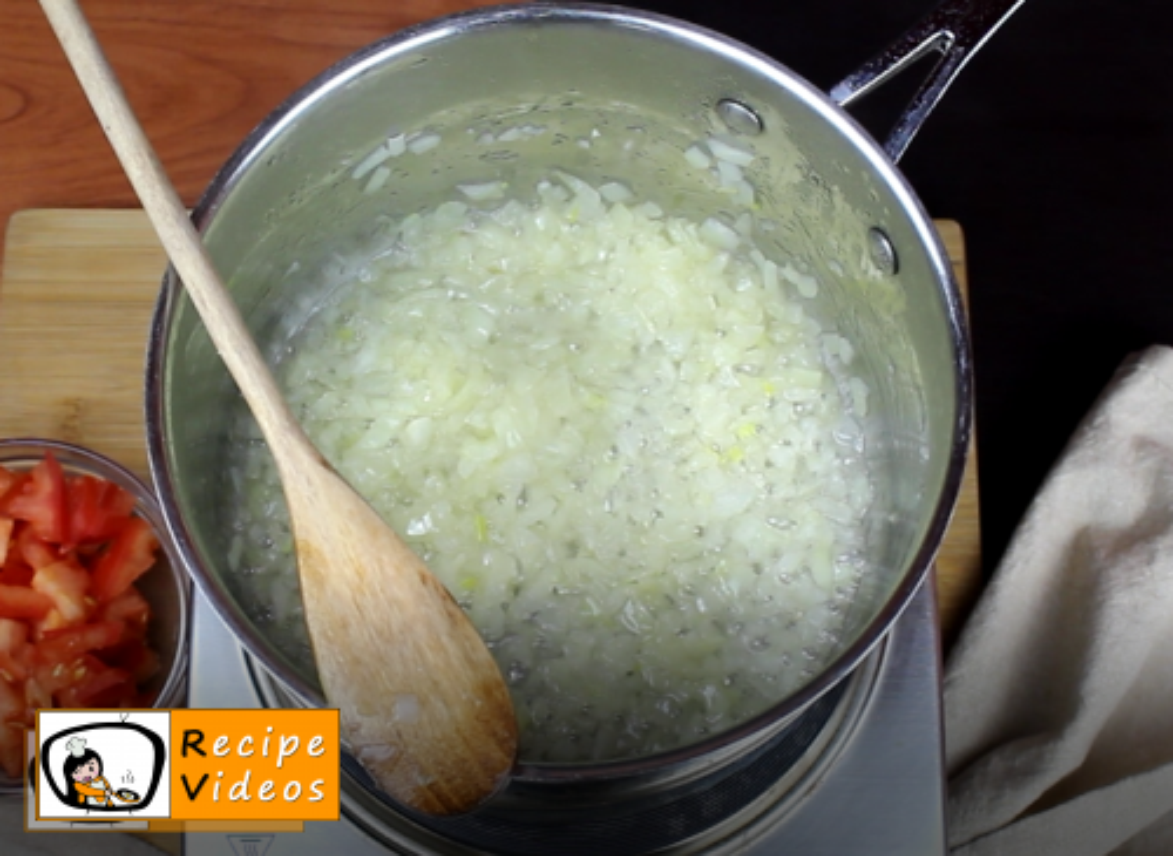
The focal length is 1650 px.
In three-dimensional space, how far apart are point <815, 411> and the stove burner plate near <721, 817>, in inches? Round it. The distance is about 5in.
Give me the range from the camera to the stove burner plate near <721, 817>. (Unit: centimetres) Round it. Its depth is about 50cm.
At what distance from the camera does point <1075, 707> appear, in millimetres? Point <1075, 707> sits about 561mm away.
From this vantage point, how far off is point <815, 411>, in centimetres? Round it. Point <815, 411> sits about 55cm away.
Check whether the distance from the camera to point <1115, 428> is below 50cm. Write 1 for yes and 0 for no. 0
